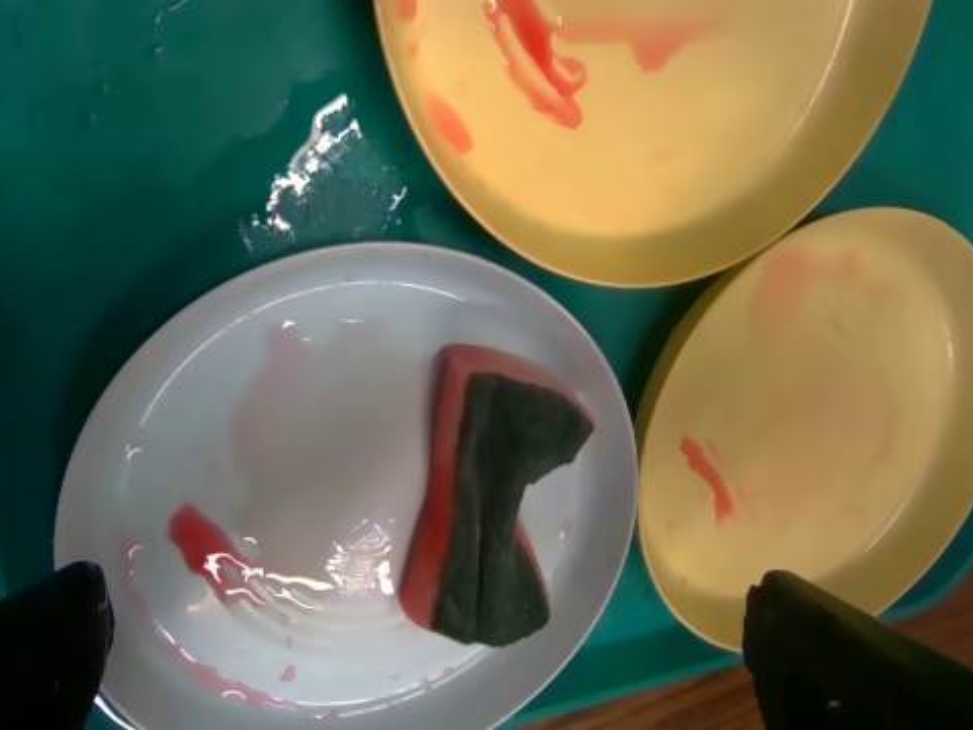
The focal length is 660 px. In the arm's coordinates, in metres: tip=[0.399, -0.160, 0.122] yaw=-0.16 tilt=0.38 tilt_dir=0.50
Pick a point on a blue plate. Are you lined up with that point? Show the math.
Blue plate: at (288, 428)
Going straight down, the gripper lands at: (312, 389)
Gap right in the picture: about -0.008 m
Gap up in the picture: about -0.013 m
Picture right, in the arm's axes = (cos(yaw), sin(yaw)) = (cos(-0.16), sin(-0.16)) = (0.987, -0.159)
Picture up, in the arm's axes = (-sin(yaw), cos(yaw)) = (0.159, 0.987)
Move = gap right * picture right + gap up * picture up = -0.008 * (0.987, -0.159) + (-0.013) * (0.159, 0.987) = (-0.010, -0.012) m
New position = tip + move = (0.399, -0.160) + (-0.010, -0.012) = (0.389, -0.172) m
Distance to move = sqrt((-0.010)^2 + (-0.012)^2) = 0.016 m
Lined up (within 0.02 m)? 0.016 < 0.02, so yes
